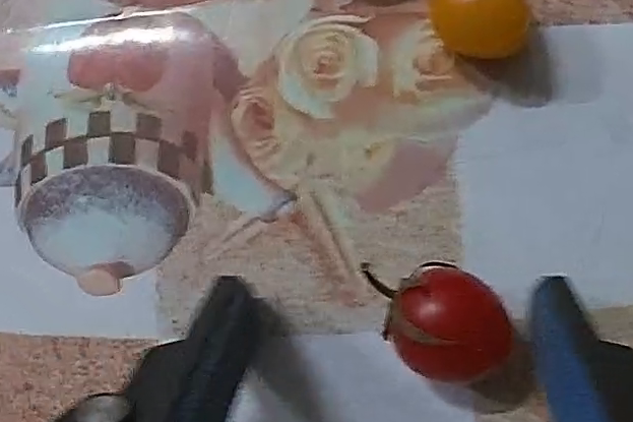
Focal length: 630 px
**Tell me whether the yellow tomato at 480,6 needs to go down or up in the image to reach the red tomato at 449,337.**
down

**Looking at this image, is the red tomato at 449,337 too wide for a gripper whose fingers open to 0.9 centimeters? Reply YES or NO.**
YES

